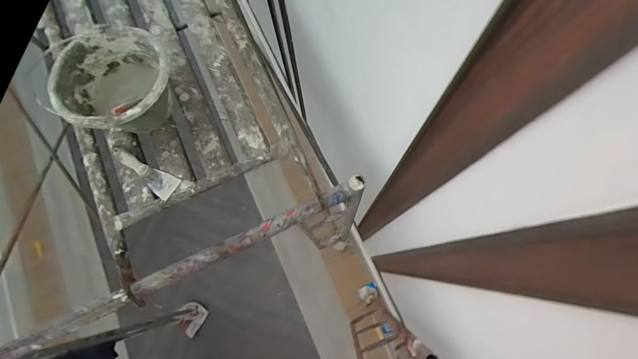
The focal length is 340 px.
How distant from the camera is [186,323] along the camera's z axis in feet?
7.717

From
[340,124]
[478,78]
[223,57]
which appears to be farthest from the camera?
[340,124]

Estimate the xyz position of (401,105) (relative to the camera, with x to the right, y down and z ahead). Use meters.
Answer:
(0.361, -0.323, 1.503)

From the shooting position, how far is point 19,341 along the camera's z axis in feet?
2.395

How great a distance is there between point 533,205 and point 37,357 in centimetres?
132.1

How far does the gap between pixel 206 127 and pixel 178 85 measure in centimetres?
15.5

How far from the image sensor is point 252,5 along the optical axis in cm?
254.6

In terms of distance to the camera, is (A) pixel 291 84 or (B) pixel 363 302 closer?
(A) pixel 291 84

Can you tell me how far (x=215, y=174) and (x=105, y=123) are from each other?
10.18 inches

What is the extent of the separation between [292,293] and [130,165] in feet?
6.462

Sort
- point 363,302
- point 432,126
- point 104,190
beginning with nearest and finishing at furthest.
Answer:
point 432,126 → point 104,190 → point 363,302

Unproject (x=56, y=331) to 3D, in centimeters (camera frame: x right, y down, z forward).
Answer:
(-56.8, 32.9, 74.5)

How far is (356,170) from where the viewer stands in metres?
1.658

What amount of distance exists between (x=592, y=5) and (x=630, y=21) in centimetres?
3.0

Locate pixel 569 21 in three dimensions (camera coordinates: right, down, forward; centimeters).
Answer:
(19.2, -12.1, 26.4)

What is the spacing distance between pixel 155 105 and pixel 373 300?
2.130 metres

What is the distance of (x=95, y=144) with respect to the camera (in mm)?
878

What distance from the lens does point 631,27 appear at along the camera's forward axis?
223mm

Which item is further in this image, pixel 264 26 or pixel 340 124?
pixel 264 26

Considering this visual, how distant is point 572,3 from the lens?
257 millimetres

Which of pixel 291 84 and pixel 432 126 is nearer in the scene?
pixel 432 126

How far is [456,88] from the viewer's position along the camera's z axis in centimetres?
45.0

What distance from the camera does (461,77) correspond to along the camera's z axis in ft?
1.398
